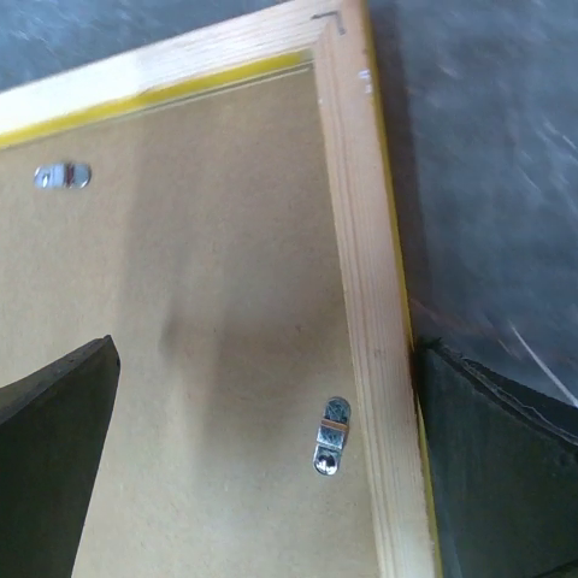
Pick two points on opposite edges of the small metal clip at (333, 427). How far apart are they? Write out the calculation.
Physical span ≈ 2.4 cm
Edge pixels: (322, 473), (341, 397)
Span in the image = sqrt((341 - 322)^2 + (473 - 397)^2) = 78 px
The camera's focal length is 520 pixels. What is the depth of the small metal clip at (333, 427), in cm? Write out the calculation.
Depth = focal length * physical span / span in the image = 520 * 2.4 / 78 = 16.0 cm
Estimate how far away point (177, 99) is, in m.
0.17
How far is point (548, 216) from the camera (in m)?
0.14
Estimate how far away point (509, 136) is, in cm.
14.8
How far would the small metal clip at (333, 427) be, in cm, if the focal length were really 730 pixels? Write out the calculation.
Depth = focal length * physical span / span in the image = 730 * 2.4 / 78 = 22.5 cm
